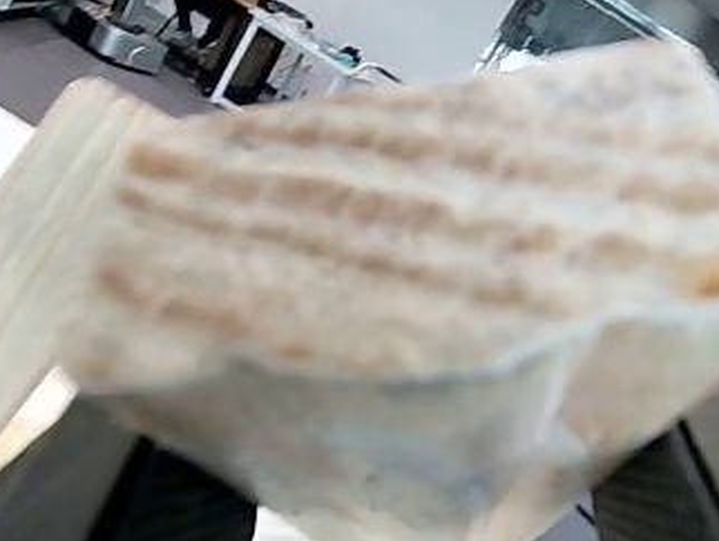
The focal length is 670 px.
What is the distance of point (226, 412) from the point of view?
2.38 inches

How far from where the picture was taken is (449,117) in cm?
6.2

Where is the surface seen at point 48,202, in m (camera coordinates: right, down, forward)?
(-0.072, -0.016, 0.164)

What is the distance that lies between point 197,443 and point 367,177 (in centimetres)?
2.9

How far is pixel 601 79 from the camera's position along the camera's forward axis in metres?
0.061

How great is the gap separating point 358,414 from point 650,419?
0.026 metres

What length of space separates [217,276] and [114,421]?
0.018m

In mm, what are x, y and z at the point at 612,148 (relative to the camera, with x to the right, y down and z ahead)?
(23, -11, 58)

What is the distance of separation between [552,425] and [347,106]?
1.40 inches

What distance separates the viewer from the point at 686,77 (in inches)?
2.32

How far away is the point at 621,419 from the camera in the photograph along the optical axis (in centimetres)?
6.0

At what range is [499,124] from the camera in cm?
6.1

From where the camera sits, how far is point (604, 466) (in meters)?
0.065

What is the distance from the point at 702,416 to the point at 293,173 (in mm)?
45

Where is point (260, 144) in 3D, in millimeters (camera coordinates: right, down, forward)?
(-9, -12, 65)

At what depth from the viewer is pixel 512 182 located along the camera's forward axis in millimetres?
59

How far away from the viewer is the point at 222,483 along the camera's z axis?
0.251 feet
